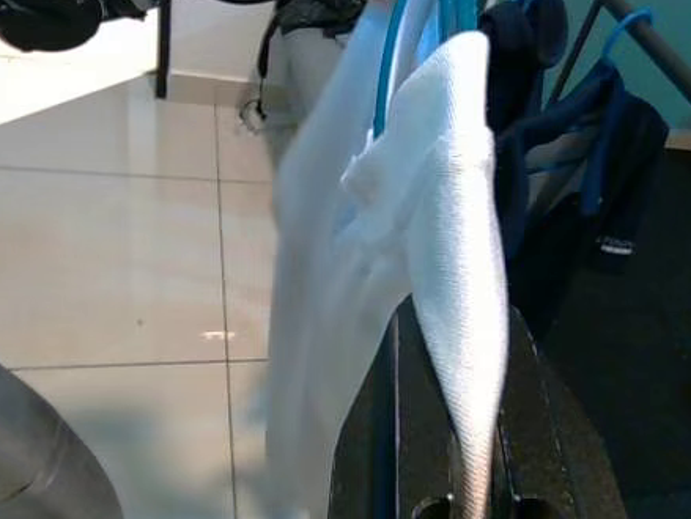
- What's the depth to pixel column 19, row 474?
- 0.541 metres.
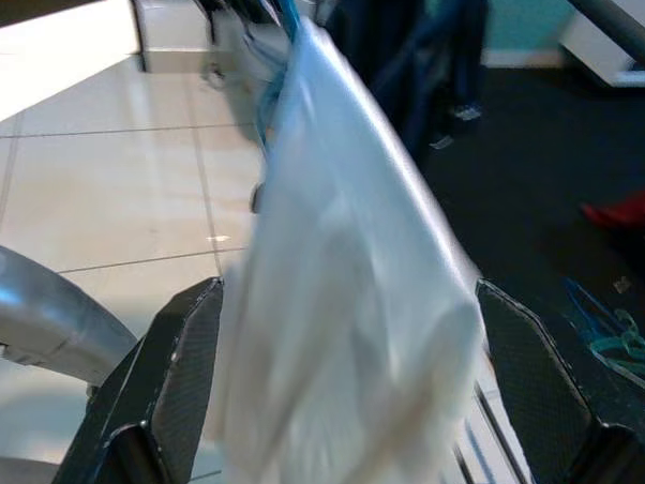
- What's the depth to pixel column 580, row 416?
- 0.071 metres.
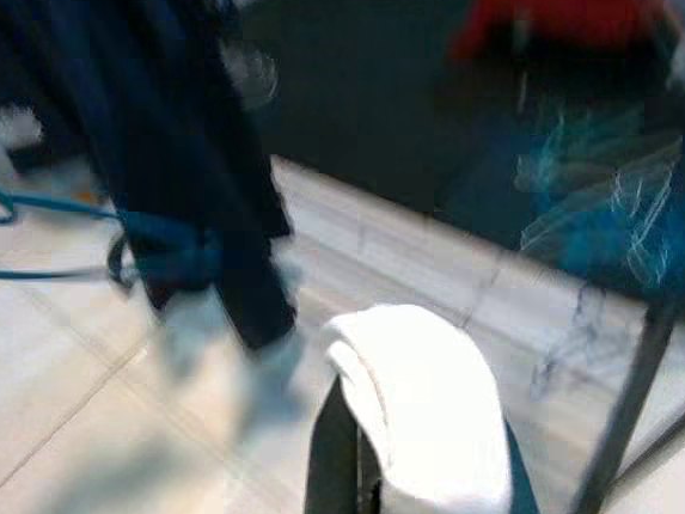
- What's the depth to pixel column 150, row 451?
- 0.883 metres.
